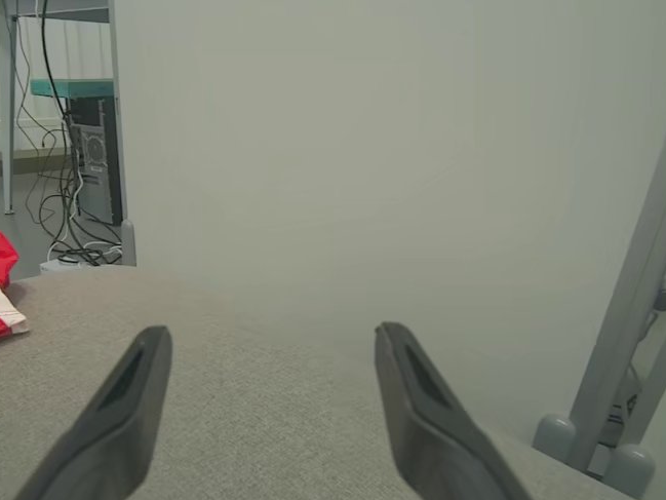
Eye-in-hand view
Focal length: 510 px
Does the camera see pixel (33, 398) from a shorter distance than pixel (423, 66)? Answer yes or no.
yes

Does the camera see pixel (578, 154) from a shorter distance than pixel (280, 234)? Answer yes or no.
yes

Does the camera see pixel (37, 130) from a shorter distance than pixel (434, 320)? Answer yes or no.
no

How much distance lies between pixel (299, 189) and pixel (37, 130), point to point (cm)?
188.1

